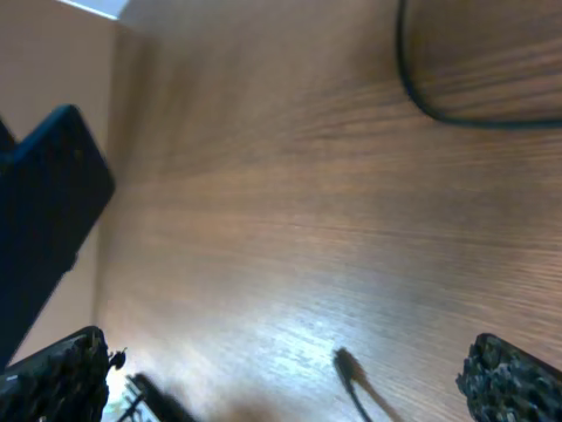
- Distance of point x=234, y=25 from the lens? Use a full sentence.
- The estimated depth of point x=234, y=25 from the camera is 18.0 in.
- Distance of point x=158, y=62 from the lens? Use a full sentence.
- The estimated depth of point x=158, y=62 from the camera is 26.4 in.
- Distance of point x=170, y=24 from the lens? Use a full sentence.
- The estimated depth of point x=170, y=24 from the camera is 25.1 in.
